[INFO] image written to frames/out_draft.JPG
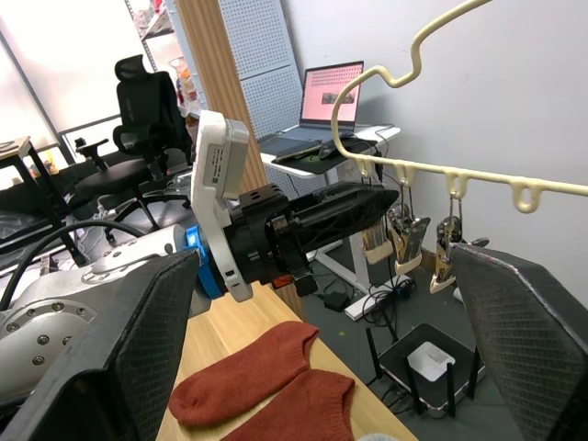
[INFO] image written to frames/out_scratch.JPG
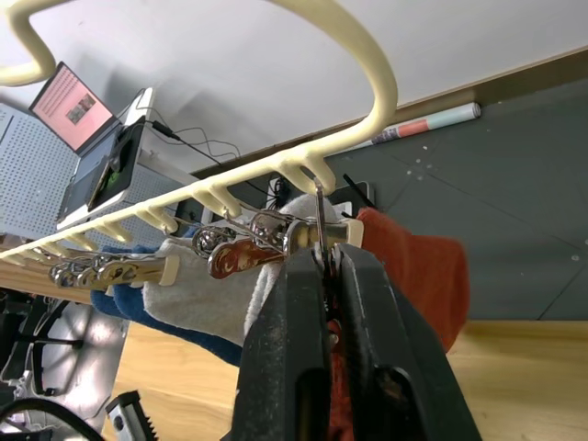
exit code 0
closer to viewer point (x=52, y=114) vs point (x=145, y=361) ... point (x=145, y=361)
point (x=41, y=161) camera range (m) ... 1.398
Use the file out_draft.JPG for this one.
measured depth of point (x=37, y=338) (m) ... 0.203
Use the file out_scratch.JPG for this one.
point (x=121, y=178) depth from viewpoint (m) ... 1.025
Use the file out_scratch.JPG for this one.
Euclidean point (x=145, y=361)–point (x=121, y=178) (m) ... 0.641
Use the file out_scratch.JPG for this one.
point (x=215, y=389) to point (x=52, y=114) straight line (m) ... 1.233
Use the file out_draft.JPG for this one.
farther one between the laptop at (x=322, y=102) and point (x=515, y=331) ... laptop at (x=322, y=102)
